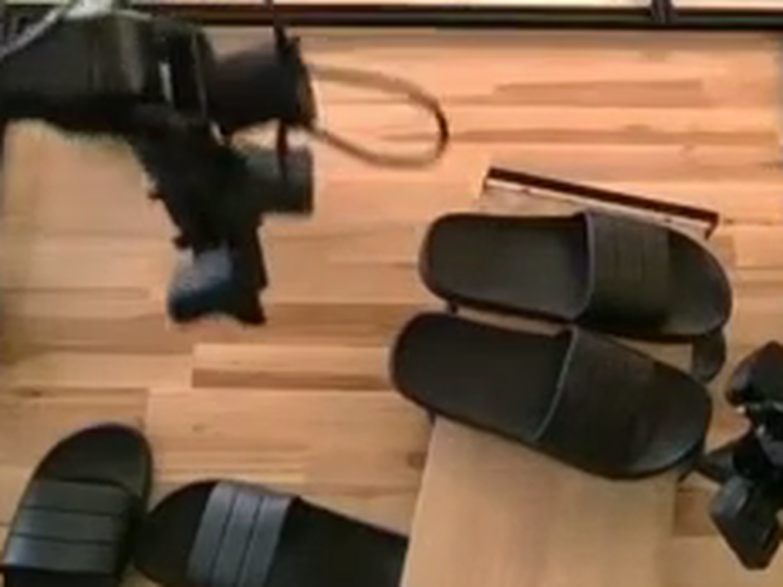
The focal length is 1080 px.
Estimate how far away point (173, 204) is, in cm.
76.9
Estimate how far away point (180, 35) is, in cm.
73.1
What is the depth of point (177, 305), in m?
0.73
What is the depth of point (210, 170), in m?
0.76
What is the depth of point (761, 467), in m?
0.75
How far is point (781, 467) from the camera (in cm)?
75.1
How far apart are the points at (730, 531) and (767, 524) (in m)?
0.03
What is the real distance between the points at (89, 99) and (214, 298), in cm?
16.0
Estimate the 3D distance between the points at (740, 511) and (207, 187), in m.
0.42
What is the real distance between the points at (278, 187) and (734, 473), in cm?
37.2
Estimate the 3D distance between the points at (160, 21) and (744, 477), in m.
0.50
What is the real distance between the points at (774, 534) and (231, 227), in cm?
43.0
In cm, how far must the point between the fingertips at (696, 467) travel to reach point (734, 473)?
11.2
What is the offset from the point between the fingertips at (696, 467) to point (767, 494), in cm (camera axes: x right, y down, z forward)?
1.5, -1.1, -11.3
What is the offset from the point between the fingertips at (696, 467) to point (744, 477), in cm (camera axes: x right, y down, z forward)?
-0.1, -2.3, -11.3
